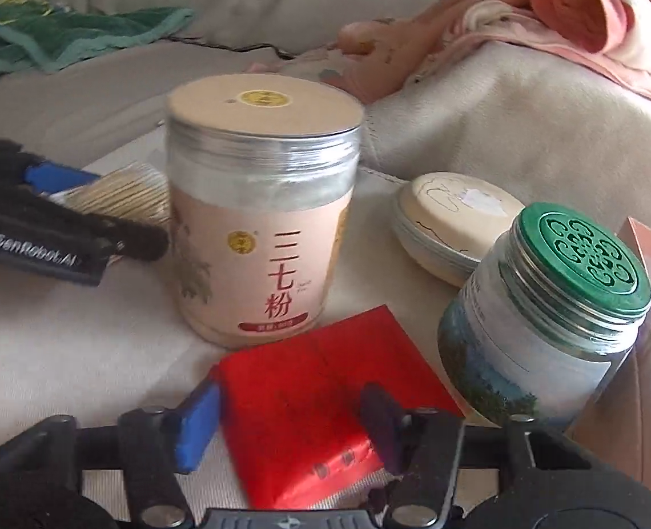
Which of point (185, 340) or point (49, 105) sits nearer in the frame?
point (185, 340)

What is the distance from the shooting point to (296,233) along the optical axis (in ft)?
0.481

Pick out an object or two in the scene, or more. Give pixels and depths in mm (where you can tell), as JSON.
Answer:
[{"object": "swabs", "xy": [122, 187], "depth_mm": 224}, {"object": "flat red packet", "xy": [306, 373], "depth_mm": 162}, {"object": "green towel", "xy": [66, 36], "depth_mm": 699}, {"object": "round tin", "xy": [449, 224], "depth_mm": 217}, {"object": "green-lidded jar", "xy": [551, 317], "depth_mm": 132}, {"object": "pink box", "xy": [648, 276]}]

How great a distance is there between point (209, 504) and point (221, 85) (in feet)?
0.513

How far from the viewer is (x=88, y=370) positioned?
160mm

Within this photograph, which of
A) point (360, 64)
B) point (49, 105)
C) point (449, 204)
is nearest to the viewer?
point (449, 204)

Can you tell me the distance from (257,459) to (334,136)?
0.111 m

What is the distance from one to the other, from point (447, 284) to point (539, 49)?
18.6cm

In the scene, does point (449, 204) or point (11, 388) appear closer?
point (11, 388)

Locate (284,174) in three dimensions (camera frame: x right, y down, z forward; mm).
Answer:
(-12, -28, 131)

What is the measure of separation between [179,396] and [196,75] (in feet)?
2.090

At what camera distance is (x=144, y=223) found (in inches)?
8.09

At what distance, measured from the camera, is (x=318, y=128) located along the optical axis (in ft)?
0.431

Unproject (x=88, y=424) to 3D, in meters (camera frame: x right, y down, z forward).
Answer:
(-0.093, 0.062, 0.141)

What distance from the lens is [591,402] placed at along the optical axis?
14.4 centimetres

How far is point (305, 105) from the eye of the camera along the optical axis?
0.478 ft

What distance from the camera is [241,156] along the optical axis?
0.414 ft

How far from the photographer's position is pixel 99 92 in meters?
0.586
